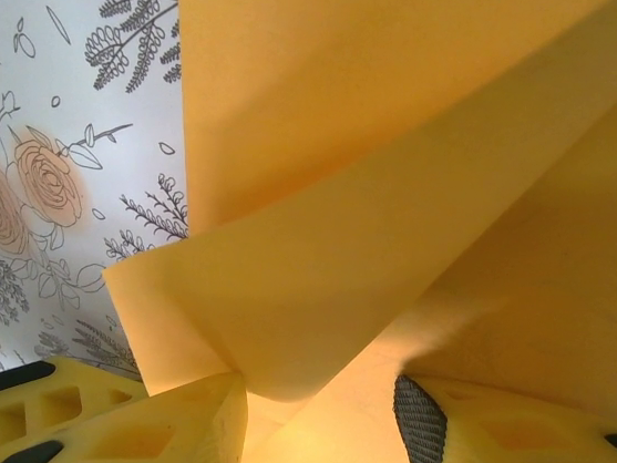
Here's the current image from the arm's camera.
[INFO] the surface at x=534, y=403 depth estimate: 71mm.
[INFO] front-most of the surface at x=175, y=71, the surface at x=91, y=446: The surface at x=91, y=446.
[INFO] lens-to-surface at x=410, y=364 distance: 87mm.
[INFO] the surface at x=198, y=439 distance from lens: 64mm.
